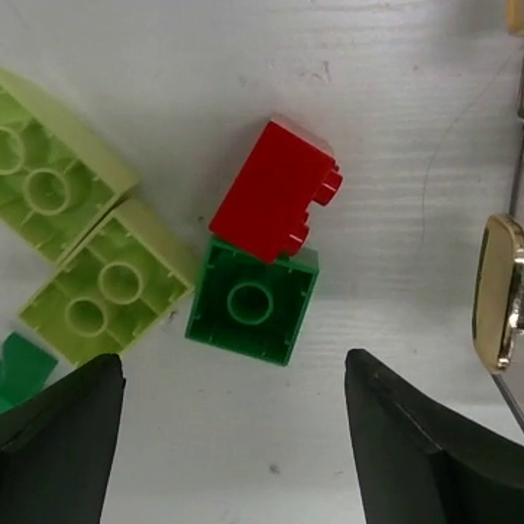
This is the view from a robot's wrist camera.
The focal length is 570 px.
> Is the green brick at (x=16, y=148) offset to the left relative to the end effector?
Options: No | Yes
Yes
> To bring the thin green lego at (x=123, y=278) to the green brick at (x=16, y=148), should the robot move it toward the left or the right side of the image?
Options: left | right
left
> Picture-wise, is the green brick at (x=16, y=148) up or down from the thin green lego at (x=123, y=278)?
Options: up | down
up
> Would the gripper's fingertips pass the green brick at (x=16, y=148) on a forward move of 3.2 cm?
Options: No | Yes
No
